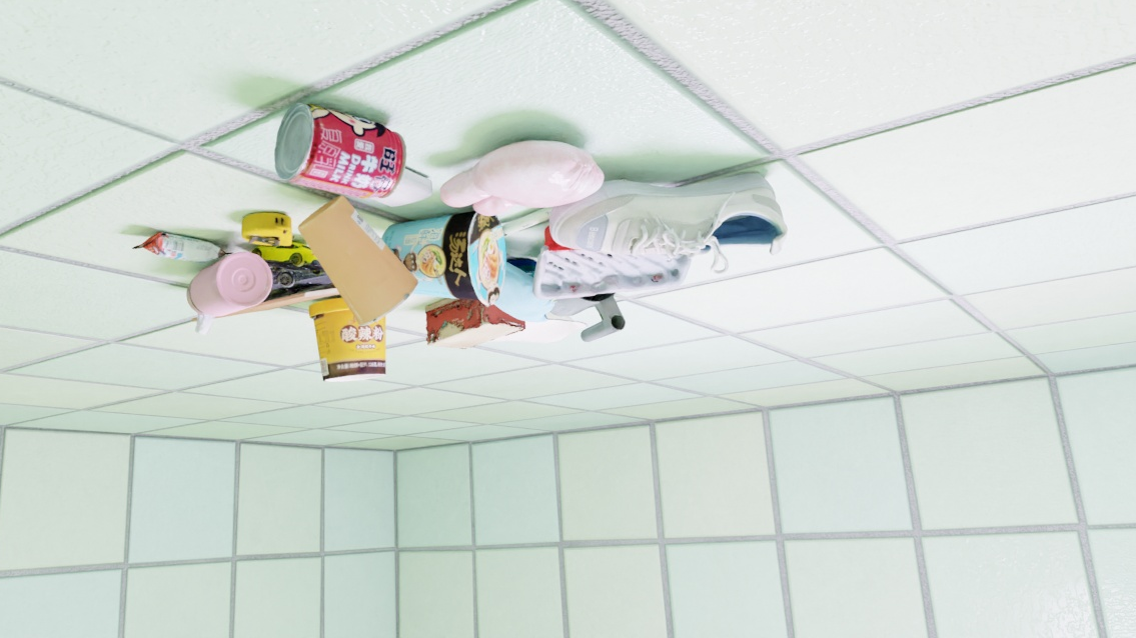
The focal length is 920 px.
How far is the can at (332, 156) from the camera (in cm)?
77.2
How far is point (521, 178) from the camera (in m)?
0.839
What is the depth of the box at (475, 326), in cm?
139.7
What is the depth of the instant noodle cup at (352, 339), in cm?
136.1
